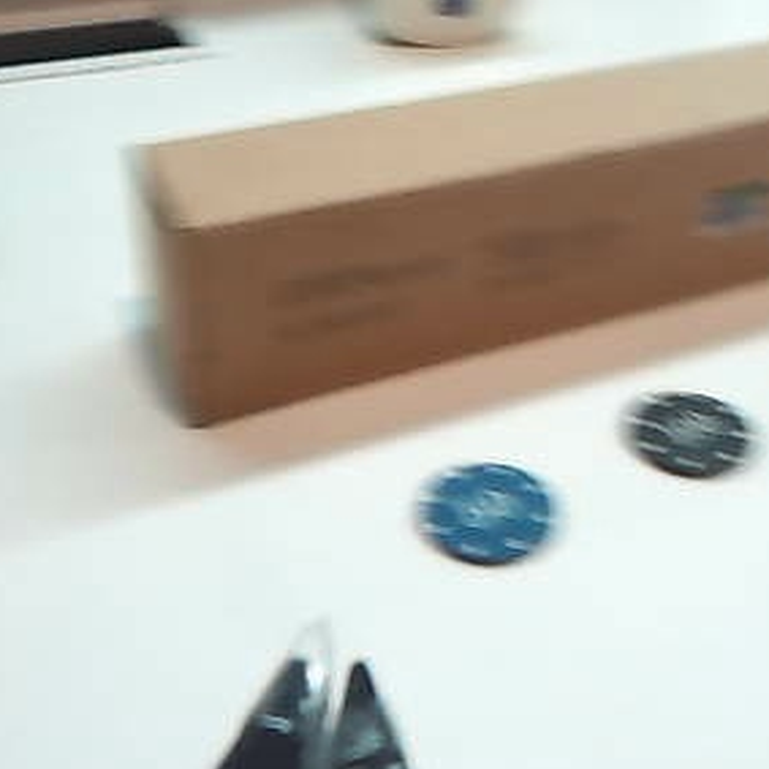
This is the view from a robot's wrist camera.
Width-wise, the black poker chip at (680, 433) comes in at 0.037 metres.
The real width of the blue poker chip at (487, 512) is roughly 0.036 metres.
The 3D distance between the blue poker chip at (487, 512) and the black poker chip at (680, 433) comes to 0.069 metres.
